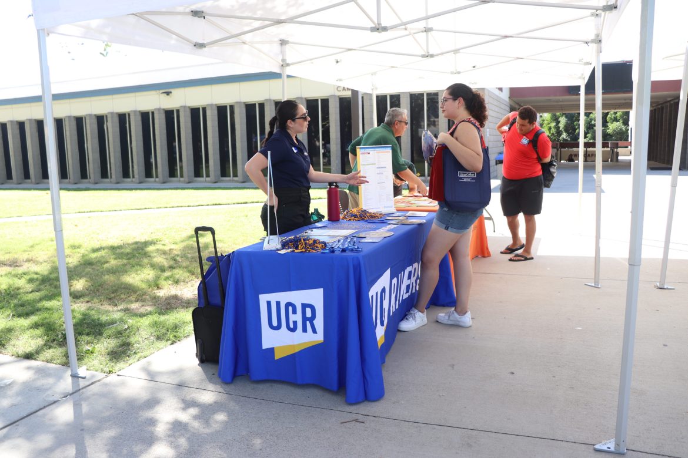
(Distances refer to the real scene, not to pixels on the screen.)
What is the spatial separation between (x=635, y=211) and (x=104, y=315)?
13.9 ft

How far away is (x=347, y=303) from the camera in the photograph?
3029 mm

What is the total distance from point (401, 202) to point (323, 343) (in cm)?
264

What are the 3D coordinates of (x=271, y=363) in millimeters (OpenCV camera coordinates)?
(-436, 817, 3311)

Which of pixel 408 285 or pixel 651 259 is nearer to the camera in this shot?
pixel 408 285

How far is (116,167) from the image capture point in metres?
25.0

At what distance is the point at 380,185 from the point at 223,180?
1895cm

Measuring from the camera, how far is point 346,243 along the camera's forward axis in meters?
3.21

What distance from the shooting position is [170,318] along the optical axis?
15.3 feet

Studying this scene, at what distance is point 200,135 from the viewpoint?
899 inches

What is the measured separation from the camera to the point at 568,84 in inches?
309

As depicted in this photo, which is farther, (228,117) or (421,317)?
(228,117)

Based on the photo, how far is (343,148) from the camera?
65.3 feet

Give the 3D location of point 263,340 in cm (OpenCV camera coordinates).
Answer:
(-48, 67, 328)

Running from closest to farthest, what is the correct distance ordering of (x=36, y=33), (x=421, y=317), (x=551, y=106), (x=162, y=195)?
(x=36, y=33) → (x=421, y=317) → (x=162, y=195) → (x=551, y=106)

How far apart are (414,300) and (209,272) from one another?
1.82 meters

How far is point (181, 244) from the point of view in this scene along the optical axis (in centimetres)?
816

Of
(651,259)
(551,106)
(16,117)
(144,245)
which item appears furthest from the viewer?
(551,106)

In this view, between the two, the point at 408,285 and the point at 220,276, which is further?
the point at 408,285

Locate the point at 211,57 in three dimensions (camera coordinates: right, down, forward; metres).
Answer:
(-1.30, -1.68, 5.37)

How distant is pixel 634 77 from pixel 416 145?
14.5 metres

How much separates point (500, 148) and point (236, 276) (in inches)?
755

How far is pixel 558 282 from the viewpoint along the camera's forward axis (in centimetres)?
557
